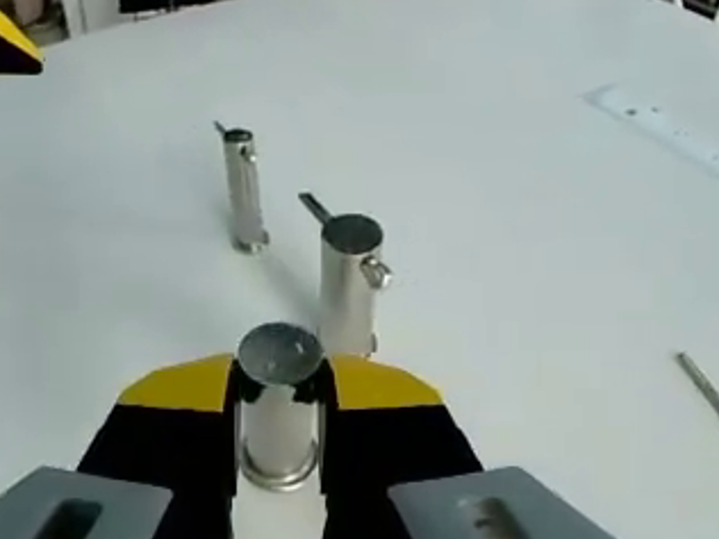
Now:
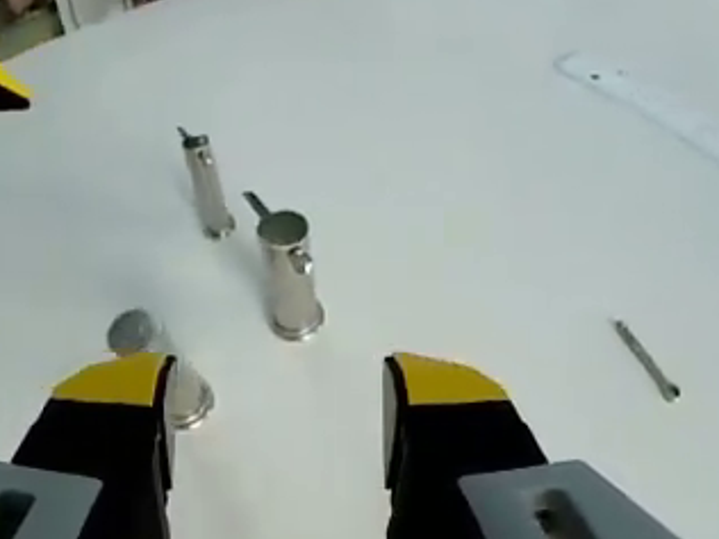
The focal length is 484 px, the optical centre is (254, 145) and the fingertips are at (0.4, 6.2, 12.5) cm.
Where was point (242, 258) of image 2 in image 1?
[277, 274]
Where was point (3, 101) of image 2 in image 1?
[13, 62]
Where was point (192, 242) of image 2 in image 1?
[218, 253]
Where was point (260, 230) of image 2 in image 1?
[327, 236]
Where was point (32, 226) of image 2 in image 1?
[37, 216]
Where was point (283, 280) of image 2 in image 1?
[347, 297]
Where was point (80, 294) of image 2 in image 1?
[87, 296]
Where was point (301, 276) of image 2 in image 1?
[372, 291]
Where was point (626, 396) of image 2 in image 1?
[689, 429]
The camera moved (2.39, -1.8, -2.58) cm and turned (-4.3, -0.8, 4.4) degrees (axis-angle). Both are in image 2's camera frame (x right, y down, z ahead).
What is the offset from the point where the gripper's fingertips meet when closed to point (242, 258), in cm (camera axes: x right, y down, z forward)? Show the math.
Same point in image 1: (277, 274)
Lens distortion: small
Corrected for the turn = (277, 274) rotated by (4.3, 0.8, -4.4) degrees = (292, 234)
Disparity in x = 292 − 242 = 50 px
Pixels from centre = 292 − 254 = 38 px
Depth = (focal length × move right − pixels from centre × move ahead) ÷ disparity = (484 × 2.39 − 38 × (-2.58)) ÷ 50 = (1156.76 − (-98.04)) ÷ 50 = 1254.8 ÷ 50 = 25.1 cm
Right of the camera = (x − centre x) × depth ÷ focal length = (242 − 254) × 25.1 ÷ 484 = -0.6 cm
Down from the camera = (y − centre y) × depth ÷ focal length = (258 − 145) × 25.1 ÷ 484 = 5.9 cm
From the fingertips = (right, down, depth) − fingertips = (-0.6, 5.9, 25.1) − (0.4, 6.2, 12.5) = (-1.0, -0.3, 12.6) cm
Would the fingertips close on that exact spot? no
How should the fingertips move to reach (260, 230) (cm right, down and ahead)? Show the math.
Same point in image 1: (327, 236)
Lens distortion: small
Corrected for the turn = (327, 236) rotated by (4.3, 0.8, -4.4) degrees = (338, 193)
Disparity in x = 338 − 260 = 78 px
Pixels from centre = 338 − 254 = 84 px
Depth = (focal length × move right − pixels from centre × move ahead) ÷ disparity = (484 × 2.39 − 84 × (-2.58)) ÷ 78 = (1156.76 − (-216.72)) ÷ 78 = 1373.48 ÷ 78 = 17.6 cm
Right of the camera = (x − centre x) × depth ÷ focal length = (260 − 254) × 17.6 ÷ 484 = 0.2 cm
Down from the camera = (y − centre y) × depth ÷ focal length = (230 − 145) × 17.6 ÷ 484 = 3.1 cm
From the fingertips = (right, down, depth) − fingertips = (0.2, 3.1, 17.6) − (0.4, 6.2, 12.5) = (-0.2, -3.1, 5.1) cm
Would the fingertips close on that exact spot? no
